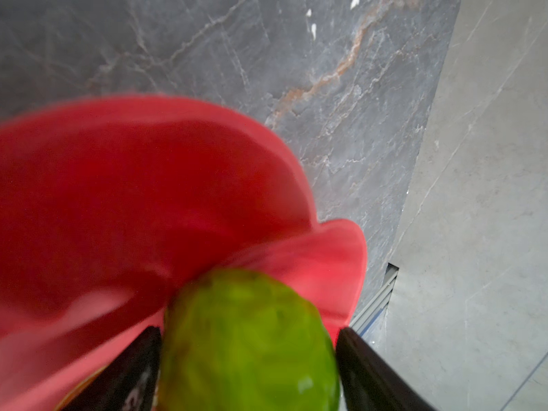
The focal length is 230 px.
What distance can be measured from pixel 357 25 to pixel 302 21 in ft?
0.162

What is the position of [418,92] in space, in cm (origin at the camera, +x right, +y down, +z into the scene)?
(13.8, -10.2, 23.8)

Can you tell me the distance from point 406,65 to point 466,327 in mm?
377

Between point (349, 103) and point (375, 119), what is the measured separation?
0.147ft

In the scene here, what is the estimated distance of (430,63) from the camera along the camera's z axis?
23.7 cm

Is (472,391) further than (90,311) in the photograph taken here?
Yes

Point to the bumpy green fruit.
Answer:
(250, 342)

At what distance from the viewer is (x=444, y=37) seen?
0.239 meters

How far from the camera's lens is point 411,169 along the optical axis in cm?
30.2

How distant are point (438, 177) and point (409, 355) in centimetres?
32.4

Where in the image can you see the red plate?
(79, 195)

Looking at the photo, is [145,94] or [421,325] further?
[421,325]

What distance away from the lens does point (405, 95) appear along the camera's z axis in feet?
0.722

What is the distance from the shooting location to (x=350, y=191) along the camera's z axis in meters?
0.204

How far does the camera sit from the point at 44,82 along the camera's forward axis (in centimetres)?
5.6

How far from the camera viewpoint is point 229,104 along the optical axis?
0.097 meters

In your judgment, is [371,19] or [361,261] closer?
[361,261]

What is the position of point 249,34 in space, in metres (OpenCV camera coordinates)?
(-0.011, -0.066, 0.094)

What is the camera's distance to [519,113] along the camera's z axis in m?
0.282
